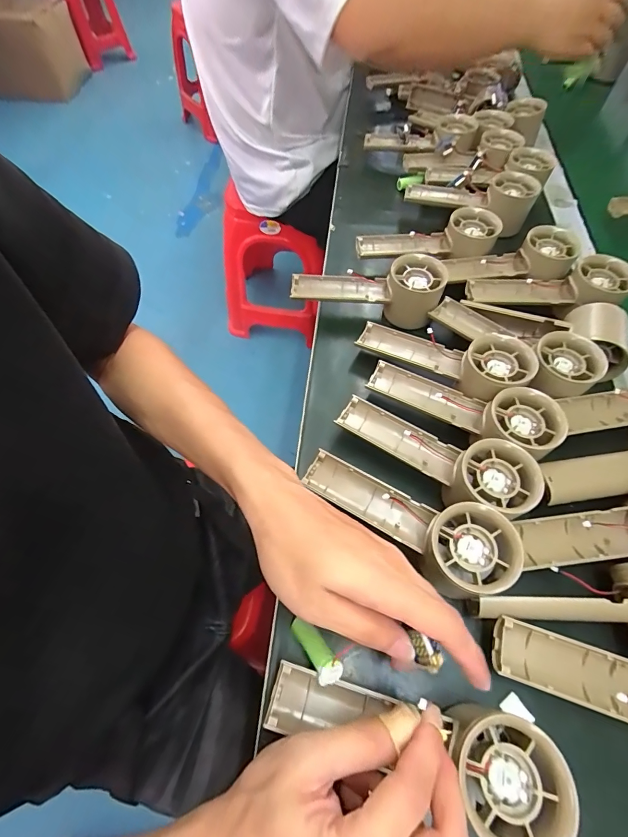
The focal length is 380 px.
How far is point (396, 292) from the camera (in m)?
0.380
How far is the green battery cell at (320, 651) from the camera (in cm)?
24.4
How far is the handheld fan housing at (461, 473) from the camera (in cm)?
30.6
